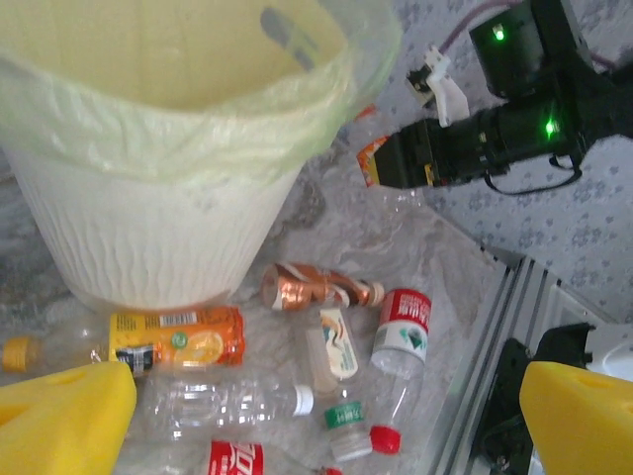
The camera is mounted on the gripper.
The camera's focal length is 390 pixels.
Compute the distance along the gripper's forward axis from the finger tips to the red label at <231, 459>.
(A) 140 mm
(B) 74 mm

A

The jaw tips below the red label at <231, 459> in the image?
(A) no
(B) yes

A

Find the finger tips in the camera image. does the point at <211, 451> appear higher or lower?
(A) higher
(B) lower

B

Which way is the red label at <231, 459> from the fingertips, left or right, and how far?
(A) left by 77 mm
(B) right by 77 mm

A

